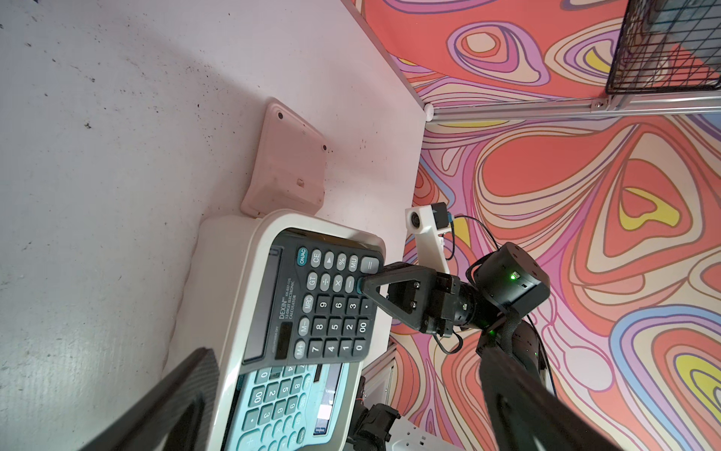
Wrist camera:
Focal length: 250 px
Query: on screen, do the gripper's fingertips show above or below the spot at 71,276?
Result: below
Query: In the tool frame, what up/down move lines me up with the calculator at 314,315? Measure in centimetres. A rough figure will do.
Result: 11 cm down
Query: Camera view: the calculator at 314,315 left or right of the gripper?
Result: left
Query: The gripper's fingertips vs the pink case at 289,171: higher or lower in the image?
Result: lower
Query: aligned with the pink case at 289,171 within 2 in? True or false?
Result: false
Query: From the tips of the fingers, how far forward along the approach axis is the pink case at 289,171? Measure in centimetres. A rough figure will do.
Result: 27 cm
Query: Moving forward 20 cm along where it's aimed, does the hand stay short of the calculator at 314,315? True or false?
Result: false
